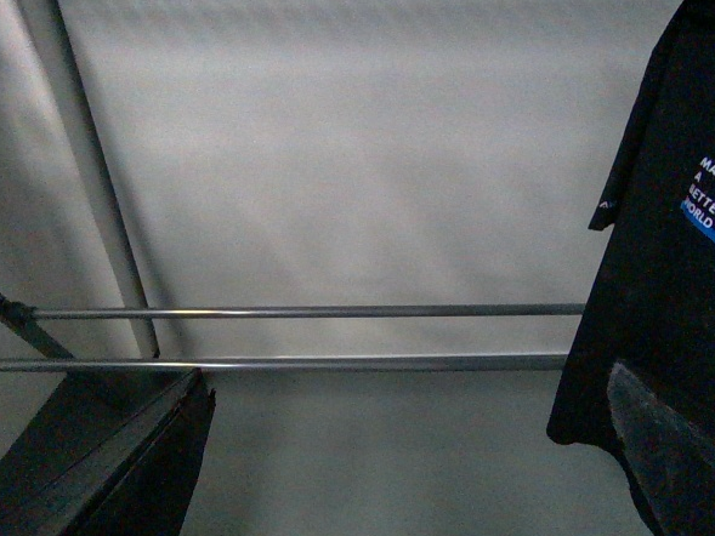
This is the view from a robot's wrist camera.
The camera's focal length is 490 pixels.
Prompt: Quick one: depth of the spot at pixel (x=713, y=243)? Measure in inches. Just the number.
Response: 23.1

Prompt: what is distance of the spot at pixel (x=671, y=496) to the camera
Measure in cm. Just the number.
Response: 8.0

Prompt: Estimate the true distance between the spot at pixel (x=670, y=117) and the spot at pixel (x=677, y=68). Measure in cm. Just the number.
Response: 5.7

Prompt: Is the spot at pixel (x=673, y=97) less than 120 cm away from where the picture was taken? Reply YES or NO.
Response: YES

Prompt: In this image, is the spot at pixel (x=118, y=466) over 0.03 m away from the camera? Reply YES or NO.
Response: YES

